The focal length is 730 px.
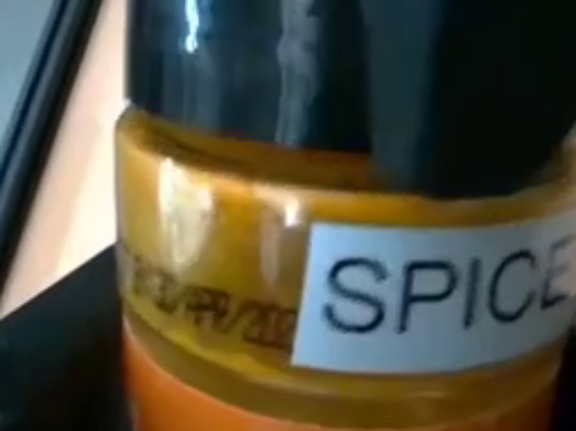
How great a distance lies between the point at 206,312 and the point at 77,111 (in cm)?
38.2

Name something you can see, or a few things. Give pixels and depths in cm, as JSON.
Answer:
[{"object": "orange spice bottle", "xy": [236, 346], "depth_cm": 6.2}]

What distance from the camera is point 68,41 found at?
1.410 feet

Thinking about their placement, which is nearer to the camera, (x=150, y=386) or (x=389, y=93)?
(x=389, y=93)

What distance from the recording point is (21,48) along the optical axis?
190.8cm

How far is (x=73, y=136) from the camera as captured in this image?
1.357 feet

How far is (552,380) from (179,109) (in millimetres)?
44

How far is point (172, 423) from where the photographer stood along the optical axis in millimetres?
69

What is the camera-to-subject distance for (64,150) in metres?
0.412

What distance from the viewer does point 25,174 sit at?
40.8 cm

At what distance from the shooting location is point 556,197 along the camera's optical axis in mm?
60

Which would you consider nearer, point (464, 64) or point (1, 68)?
point (464, 64)

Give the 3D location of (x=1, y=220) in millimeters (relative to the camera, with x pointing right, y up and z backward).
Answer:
(-160, -3, -397)

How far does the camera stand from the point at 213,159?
60mm

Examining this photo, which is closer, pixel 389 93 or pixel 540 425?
pixel 389 93

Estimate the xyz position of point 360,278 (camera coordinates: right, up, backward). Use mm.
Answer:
(5, -5, -57)

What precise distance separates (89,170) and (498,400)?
1.192ft
